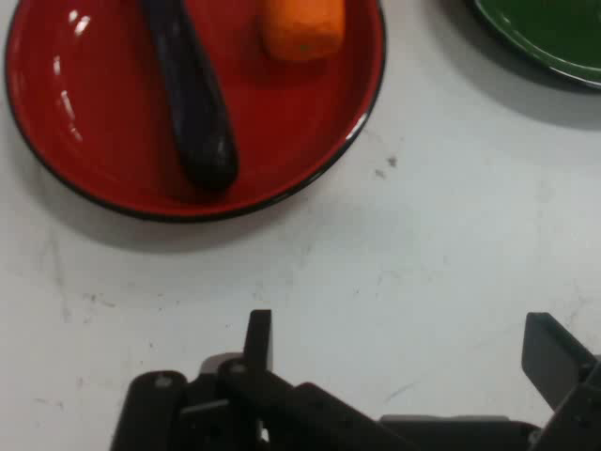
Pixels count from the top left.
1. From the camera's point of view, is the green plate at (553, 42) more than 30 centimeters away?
Yes
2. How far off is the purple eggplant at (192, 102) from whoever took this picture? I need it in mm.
340 millimeters
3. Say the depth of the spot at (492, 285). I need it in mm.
350 millimeters
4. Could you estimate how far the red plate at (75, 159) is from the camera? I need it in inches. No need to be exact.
14 inches
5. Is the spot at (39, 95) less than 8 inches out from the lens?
No
